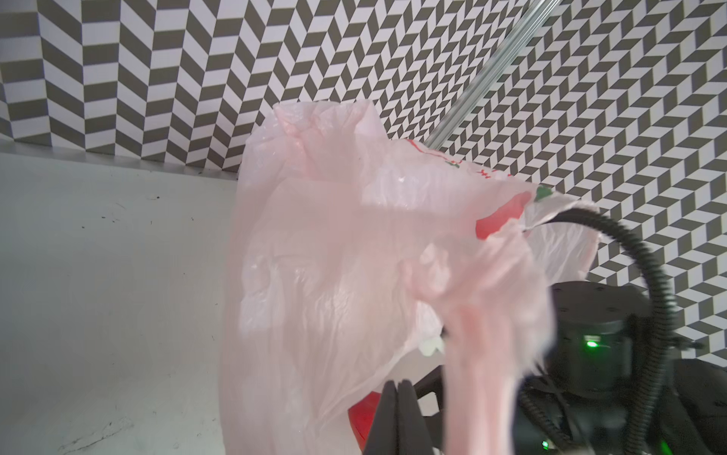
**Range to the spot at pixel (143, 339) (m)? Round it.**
0.24 m

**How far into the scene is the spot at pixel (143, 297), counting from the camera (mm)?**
259 mm

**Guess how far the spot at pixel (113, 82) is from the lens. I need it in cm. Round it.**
27 cm

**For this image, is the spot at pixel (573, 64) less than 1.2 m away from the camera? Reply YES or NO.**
YES

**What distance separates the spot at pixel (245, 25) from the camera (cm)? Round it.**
30 cm

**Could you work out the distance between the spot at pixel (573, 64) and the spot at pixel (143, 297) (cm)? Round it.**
76 cm

